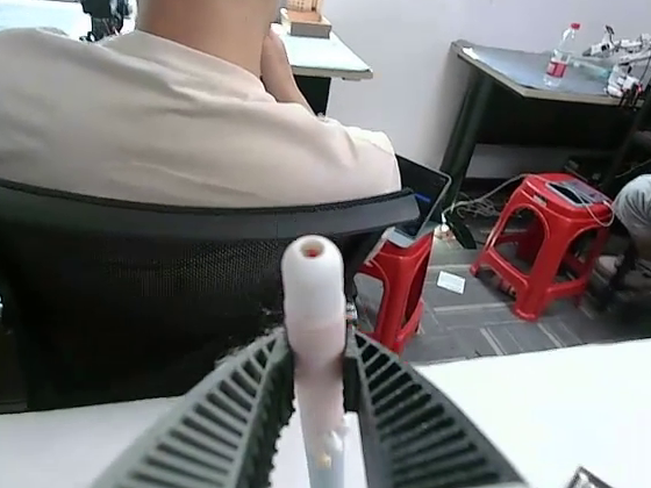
Operator: How far is the office chair at (135, 298) away from the pale pink pen at (313, 310)?
Robot: About 0.41 m
Operator: Answer this for the image: the pale pink pen at (313, 310) closer to the camera than pixel (74, 112)? Return a boolean.
Robot: True
Operator: How far off is pixel (479, 23) from pixel (639, 265)?
Robot: About 1.18 m
Operator: how much further back is pixel (479, 23) compared to pixel (639, 265)
Robot: About 0.37 m
Operator: What is the Euclidean distance between pixel (347, 24) and pixel (91, 183)?
Robot: About 1.91 m
